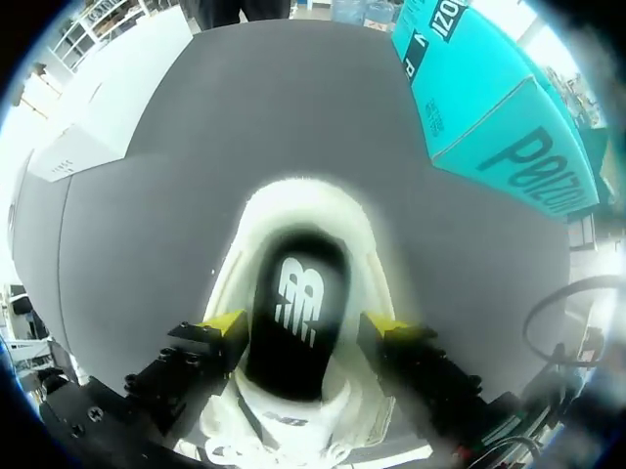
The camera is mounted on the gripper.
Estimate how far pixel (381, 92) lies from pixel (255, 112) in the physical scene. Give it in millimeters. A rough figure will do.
153 millimetres
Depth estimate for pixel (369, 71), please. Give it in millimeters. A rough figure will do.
199 millimetres
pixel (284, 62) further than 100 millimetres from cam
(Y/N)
Y
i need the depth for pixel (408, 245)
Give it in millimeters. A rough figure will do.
175 millimetres
